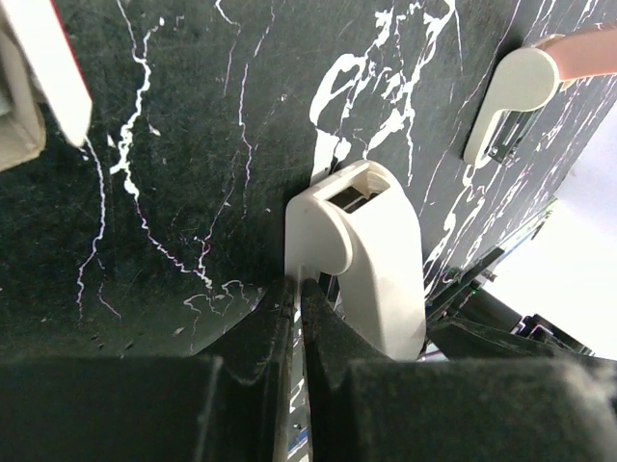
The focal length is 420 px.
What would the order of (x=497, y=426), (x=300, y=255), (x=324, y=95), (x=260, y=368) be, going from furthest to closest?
(x=300, y=255) > (x=324, y=95) > (x=260, y=368) > (x=497, y=426)

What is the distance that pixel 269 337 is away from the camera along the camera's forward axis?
8.8 centimetres

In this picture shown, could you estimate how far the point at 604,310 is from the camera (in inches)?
24.10

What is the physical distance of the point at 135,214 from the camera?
87mm

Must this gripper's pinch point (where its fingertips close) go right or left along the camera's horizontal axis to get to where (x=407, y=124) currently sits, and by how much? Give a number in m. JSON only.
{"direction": "right", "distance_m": 0.041}

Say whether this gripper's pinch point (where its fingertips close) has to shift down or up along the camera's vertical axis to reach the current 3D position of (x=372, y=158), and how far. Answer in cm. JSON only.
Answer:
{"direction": "up", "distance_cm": 4.5}

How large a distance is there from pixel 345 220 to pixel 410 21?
0.060 metres

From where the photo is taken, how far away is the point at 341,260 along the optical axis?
0.377 feet

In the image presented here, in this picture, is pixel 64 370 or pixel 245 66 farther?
pixel 245 66

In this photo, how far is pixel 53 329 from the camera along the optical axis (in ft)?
0.289

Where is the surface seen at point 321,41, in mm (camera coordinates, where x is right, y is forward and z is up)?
(3, 98, 44)

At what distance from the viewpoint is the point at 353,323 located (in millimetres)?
128

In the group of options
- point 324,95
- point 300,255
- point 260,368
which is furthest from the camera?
point 300,255

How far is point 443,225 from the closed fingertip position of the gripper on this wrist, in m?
0.147

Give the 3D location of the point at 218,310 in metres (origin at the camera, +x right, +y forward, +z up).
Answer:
(-0.029, 0.131, -0.025)

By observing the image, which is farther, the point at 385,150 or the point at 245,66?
the point at 385,150

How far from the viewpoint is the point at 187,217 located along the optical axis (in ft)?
0.322

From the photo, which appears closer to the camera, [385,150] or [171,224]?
[171,224]

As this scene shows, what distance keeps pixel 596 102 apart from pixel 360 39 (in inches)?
16.25

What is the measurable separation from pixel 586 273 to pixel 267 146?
0.664 meters

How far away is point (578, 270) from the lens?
620 mm

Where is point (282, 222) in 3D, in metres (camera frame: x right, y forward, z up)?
(-0.008, 0.129, 0.003)

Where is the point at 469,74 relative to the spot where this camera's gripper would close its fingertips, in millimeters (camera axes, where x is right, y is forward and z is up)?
(69, 17, 81)

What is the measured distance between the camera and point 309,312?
0.343 feet

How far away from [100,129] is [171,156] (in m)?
0.016

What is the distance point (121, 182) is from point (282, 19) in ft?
0.153

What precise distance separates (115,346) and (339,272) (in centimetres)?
6.3
